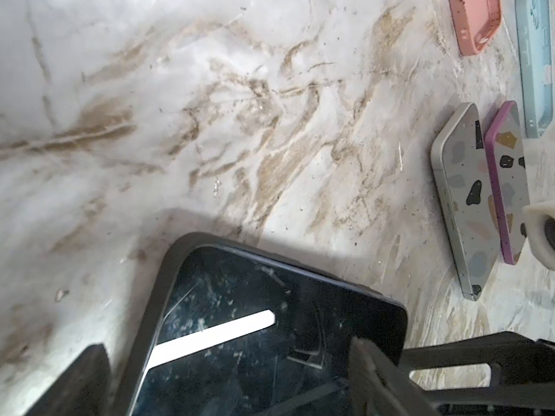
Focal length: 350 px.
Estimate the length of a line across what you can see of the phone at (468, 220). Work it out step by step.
Actual size ≈ 14.9 cm
Edge pixels: (452, 116), (480, 295)
Apparent size = √((480 - 452)² + (295 - 116)²) = 181 px
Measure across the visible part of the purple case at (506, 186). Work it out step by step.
Actual size ≈ 15.0 cm
Edge pixels: (498, 110), (515, 262)
Apparent size = √((515 - 498)² + (262 - 110)²) = 153 px
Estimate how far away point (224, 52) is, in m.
0.14
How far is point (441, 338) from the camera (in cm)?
27.0
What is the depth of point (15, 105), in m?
0.10
